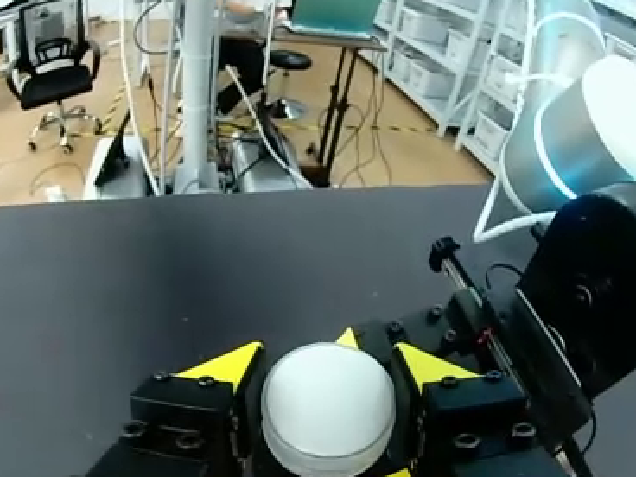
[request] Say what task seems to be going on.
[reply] Gripping a round white object
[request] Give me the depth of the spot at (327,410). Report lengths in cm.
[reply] 8.5 cm
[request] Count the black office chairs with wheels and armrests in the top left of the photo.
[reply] One
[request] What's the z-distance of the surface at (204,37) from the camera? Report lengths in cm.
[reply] 105.2 cm
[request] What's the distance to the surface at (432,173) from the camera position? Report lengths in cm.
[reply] 201.8 cm
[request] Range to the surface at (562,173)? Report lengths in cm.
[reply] 24.2 cm
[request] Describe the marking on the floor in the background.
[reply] There are strips of yellow-and-black striped tape on the floor.
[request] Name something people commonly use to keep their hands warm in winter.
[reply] Gloves or mittens
